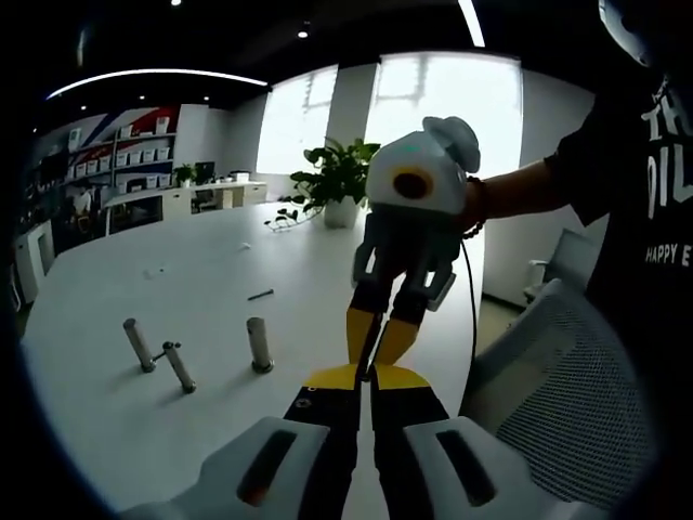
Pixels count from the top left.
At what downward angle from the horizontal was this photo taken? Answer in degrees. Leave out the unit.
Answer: 21
